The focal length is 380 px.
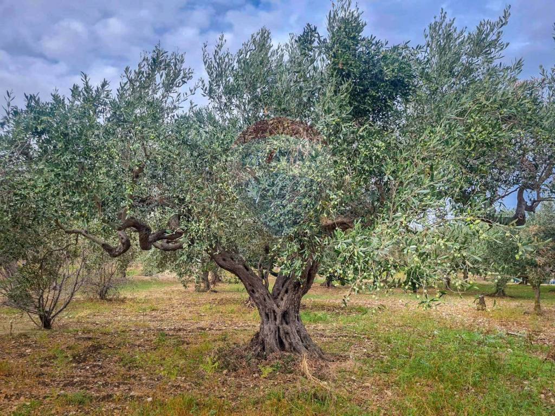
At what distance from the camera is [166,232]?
38.5 feet

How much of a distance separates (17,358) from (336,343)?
39.1ft

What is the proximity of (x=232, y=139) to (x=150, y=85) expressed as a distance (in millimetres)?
3980

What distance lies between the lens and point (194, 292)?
40750 mm

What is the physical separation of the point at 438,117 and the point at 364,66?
2509mm

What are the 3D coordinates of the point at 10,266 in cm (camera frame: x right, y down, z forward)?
(-1208, 266, 1717)

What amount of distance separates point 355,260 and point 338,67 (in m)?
5.57

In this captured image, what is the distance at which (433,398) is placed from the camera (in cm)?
943

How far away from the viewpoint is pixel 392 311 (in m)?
25.9

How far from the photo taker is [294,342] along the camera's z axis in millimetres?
13078

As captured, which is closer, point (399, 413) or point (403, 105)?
point (399, 413)

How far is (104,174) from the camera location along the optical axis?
10070 mm

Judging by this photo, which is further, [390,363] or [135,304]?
[135,304]

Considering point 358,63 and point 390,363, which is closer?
point 358,63

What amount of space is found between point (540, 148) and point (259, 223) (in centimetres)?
857

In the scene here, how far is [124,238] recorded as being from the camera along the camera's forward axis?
12.4 metres

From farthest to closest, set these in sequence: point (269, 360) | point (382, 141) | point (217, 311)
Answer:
point (217, 311), point (269, 360), point (382, 141)

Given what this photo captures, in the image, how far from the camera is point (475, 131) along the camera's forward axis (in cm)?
973

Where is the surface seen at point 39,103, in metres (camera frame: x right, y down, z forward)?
(-6.60, -2.91, 10.54)

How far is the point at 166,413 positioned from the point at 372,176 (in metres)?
7.66

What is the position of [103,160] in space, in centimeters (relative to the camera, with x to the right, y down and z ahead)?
(-463, -126, 1013)

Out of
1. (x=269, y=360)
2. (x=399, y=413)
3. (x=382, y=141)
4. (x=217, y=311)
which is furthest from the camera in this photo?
(x=217, y=311)

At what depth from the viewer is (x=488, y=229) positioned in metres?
8.69
